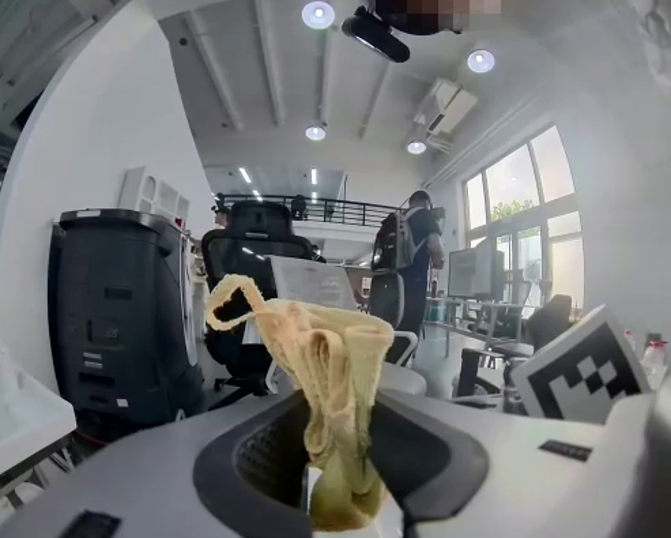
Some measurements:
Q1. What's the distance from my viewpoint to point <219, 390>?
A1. Roughly 45.3 in.

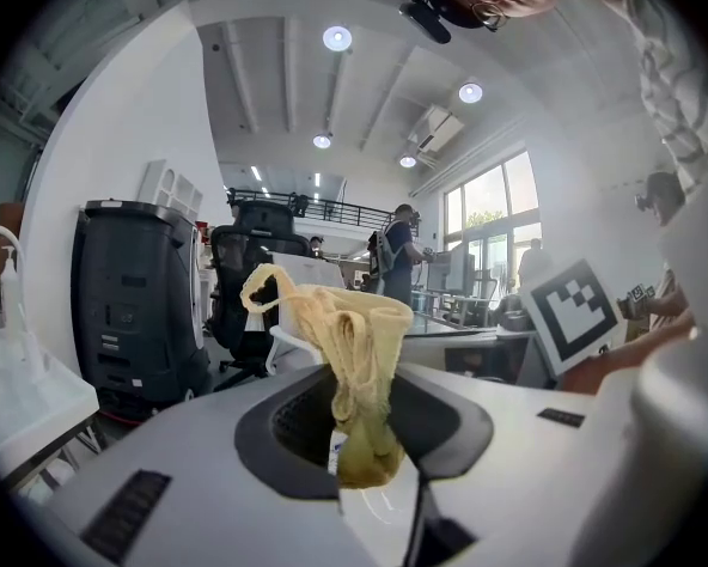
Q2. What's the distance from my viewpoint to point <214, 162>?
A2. Roughly 88.5 in.

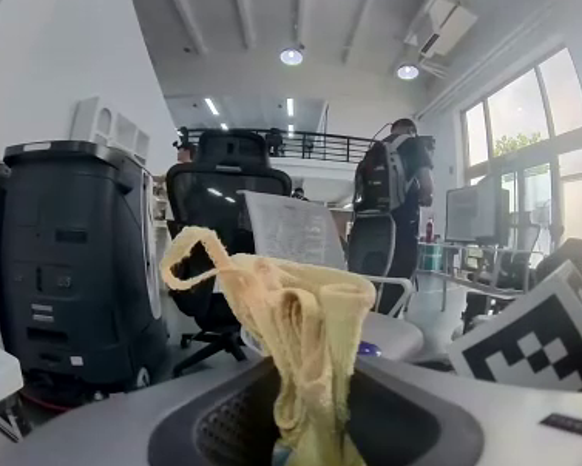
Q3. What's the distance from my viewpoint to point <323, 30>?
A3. Roughly 175.8 in.

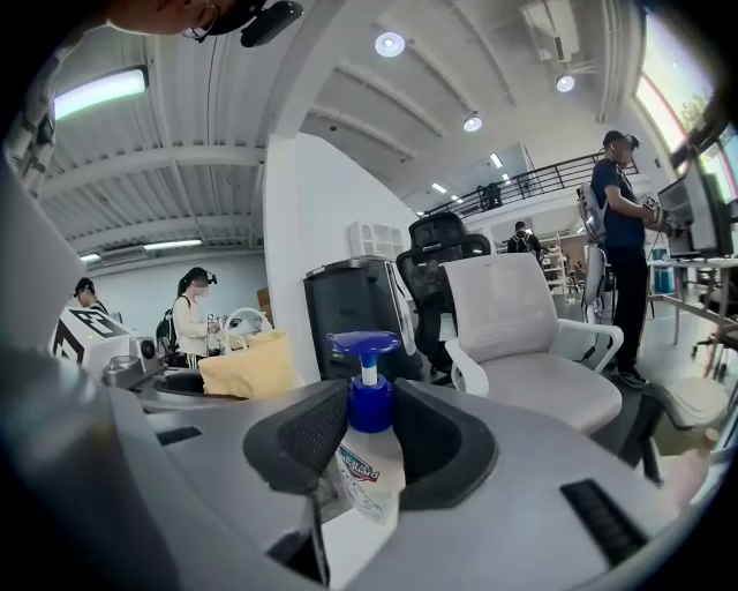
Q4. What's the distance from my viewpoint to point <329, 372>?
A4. Roughly 48.9 in.

